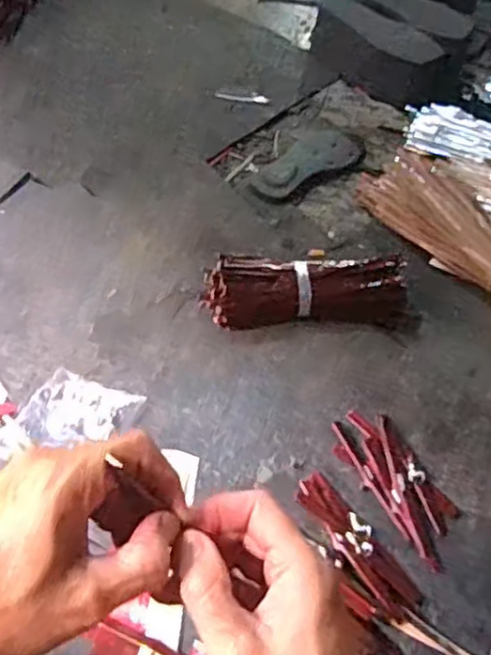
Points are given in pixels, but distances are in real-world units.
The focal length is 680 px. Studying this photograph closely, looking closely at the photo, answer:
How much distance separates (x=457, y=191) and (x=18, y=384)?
67.8 centimetres

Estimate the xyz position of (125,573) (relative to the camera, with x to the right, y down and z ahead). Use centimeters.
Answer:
(-5.3, 10.8, 30.0)

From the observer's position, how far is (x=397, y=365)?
85.1 centimetres

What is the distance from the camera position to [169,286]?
0.908m

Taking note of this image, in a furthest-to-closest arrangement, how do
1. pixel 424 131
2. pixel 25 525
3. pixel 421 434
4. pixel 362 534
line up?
pixel 424 131 > pixel 421 434 > pixel 362 534 > pixel 25 525

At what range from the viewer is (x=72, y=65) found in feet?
4.111

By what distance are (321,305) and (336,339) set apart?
0.047 meters

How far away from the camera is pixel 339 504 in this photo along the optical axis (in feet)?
2.346

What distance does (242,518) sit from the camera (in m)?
0.345

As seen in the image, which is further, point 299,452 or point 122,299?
point 122,299

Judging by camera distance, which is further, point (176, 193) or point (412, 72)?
point (412, 72)

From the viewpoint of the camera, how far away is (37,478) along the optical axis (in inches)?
11.67

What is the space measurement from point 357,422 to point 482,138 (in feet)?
2.013

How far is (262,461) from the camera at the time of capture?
759mm

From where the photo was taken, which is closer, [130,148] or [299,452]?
[299,452]

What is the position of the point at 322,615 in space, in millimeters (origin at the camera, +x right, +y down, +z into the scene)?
(33, 126, 307)

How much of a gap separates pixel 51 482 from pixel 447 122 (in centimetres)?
107.2

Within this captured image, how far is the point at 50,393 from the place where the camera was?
792 mm

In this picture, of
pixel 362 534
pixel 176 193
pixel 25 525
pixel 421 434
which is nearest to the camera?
pixel 25 525

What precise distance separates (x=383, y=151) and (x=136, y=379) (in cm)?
61.3

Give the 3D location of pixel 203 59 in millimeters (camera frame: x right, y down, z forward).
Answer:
(-83, -524, 1296)

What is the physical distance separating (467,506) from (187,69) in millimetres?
922

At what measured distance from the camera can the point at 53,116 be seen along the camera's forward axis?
112.4 centimetres
